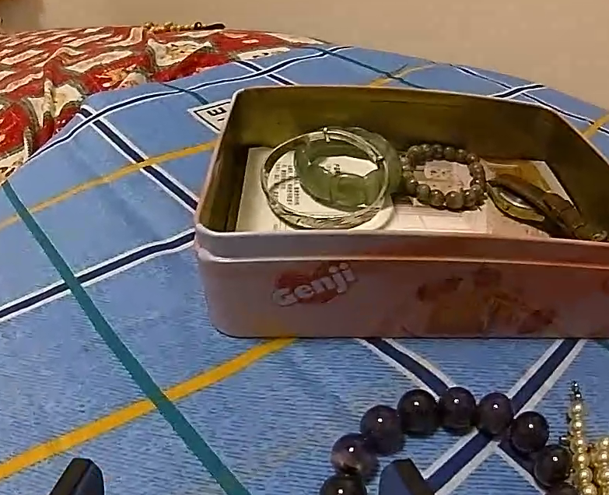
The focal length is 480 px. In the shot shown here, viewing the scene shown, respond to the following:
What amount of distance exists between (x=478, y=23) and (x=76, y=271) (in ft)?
4.388

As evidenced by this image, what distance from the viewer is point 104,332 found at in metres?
0.178

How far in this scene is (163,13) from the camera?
6.467 ft

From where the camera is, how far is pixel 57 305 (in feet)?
0.616

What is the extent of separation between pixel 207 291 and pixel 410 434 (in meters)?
0.089

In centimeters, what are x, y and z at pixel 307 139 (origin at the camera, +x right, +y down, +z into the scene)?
(0.3, -6.1, 26.9)

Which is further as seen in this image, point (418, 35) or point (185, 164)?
point (418, 35)

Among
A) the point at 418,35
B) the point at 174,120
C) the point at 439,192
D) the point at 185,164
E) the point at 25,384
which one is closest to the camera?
the point at 25,384

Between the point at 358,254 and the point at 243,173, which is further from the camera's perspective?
the point at 243,173

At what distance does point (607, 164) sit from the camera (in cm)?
21.5

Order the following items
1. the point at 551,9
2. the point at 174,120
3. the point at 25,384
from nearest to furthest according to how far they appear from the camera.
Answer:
the point at 25,384
the point at 174,120
the point at 551,9

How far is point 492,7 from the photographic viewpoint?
3.757 feet

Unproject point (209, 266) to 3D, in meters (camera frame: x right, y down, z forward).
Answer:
(-0.033, 0.006, 0.164)

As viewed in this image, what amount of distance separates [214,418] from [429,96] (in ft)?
0.729

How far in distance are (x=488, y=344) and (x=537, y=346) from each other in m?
0.022

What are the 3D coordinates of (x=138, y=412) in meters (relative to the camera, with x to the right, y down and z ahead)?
(-0.056, 0.055, 0.148)

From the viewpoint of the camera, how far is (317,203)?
0.829 ft

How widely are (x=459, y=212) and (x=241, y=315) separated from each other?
0.141 meters

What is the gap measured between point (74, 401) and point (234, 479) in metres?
0.066

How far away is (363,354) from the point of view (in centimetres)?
17.5

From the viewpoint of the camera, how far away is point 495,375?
16.7cm

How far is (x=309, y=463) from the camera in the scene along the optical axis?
0.138 m

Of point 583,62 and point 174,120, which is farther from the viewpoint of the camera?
point 583,62
